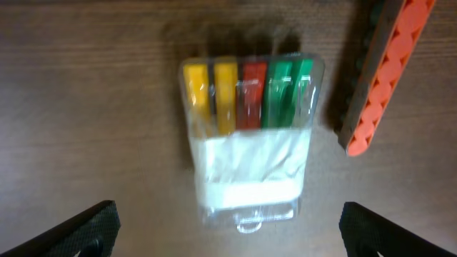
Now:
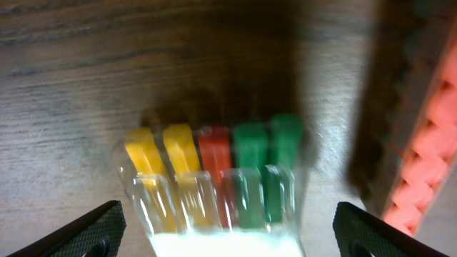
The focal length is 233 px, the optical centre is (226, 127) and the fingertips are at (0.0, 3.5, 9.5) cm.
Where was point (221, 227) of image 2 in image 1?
[259, 127]
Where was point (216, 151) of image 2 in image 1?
[260, 70]
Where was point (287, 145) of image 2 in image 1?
[305, 66]
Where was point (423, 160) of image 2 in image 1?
[380, 86]
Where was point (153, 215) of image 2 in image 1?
[207, 122]
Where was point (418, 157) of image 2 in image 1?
[377, 84]
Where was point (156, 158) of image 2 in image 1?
[208, 78]
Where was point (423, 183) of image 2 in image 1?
[378, 103]
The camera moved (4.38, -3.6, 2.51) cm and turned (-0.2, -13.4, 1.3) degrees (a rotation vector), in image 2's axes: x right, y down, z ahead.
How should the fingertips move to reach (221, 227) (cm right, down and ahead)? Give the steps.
Same point in image 1: (259, 127)
Lens distortion: small
Corrected for the turn = (259, 127) rotated by (0.2, 13.4, -1.3) degrees = (318, 125)
Parallax in y = 125 - 227 = -102 px
Pixels from centre = 125 - 127 = -2 px
Depth = (focal length * move down - pixels from centre * move ahead) / parallax = (233 * (-3.6) - (-2) * 2.51) / (-102) = (-838.8 - (-5.02)) / (-102) = -833.78 / (-102) = 8.2 cm
Right of the camera = (x - centre x) * depth / focal length = (221 - 226) * 8.2 / 233 = -0.2 cm
Down from the camera = (y - centre y) * depth / focal length = (227 - 127) * 8.2 / 233 = 3.5 cm
Offset = (right, down, depth) - fingertips = (-0.2, 3.5, 8.2) - (0.0, 3.5, 9.5) = (-0.2, 0.0, -1.3) cm
Between the fingers? yes
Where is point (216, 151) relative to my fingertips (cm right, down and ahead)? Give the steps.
Same point in image 1: (260, 70)
Lens distortion: small
Corrected for the turn = (260, 70) rotated by (0.2, 13.4, -1.3) degrees = (317, 64)
Parallax in x = 317 - 216 = 101 px
Pixels from centre = 317 - 226 = 91 px
Depth = (focal length * move right - pixels from centre * move ahead) / parallax = (233 * 4.38 - 91 * 2.51) / 101 = (1020.54 - 228.41) / 101 = 792.13 / 101 = 7.8 cm
Right of the camera = (x - centre x) * depth / focal length = (216 - 226) * 7.8 / 233 = -0.3 cm
Down from the camera = (y - centre y) * depth / focal length = (151 - 127) * 7.8 / 233 = 0.8 cm
Offset = (right, down, depth) - fingertips = (-0.3, 0.8, 7.8) - (0.0, 3.5, 9.5) = (-0.3, -2.7, -1.7) cm
Between the fingers? no
